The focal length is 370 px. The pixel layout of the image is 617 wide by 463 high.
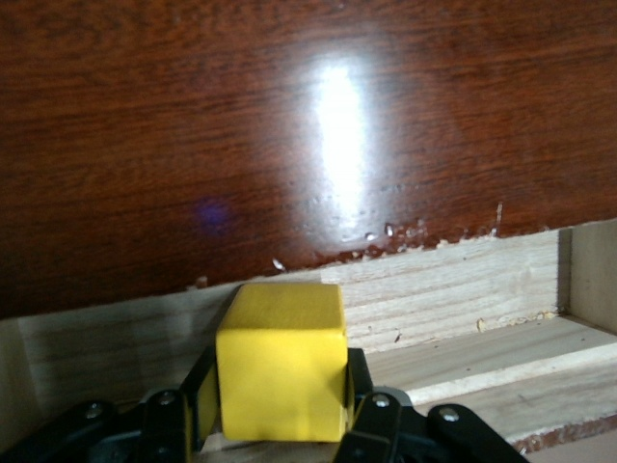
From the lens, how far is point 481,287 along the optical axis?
217mm

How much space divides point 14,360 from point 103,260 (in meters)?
0.115

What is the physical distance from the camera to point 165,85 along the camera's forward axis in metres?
0.093

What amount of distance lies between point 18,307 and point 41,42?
0.064 meters

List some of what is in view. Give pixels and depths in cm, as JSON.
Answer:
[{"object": "yellow block", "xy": [281, 359], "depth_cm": 13.9}]

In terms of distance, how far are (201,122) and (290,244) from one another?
0.040 metres

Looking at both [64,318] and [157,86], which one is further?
[64,318]

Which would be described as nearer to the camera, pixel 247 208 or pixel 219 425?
pixel 247 208

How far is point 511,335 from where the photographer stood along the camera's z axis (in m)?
0.215

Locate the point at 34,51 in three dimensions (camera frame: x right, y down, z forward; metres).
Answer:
(-0.065, -0.042, 0.086)

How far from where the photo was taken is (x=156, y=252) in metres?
0.097

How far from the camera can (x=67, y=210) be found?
91 mm

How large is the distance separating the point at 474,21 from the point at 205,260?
0.103 metres

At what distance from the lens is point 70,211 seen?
0.300ft

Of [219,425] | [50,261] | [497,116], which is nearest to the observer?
[50,261]

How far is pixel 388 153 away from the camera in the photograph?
0.349ft

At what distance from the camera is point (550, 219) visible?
0.121 metres

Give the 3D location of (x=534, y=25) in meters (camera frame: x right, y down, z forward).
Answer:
(0.067, -0.062, 0.111)
